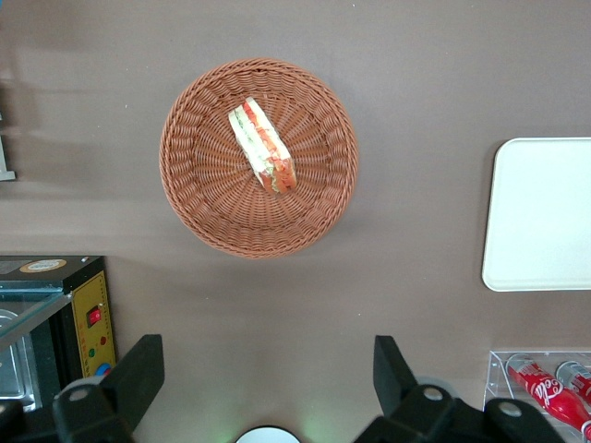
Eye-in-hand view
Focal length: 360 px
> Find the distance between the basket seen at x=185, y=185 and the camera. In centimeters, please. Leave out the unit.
55.7
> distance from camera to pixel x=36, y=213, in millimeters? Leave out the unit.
597
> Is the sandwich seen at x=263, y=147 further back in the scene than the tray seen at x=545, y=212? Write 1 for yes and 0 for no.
0
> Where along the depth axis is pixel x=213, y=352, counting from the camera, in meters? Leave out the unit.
0.660
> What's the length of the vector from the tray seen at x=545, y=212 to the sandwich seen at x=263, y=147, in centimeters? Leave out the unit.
49.2
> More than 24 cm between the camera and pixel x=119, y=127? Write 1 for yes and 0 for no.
1
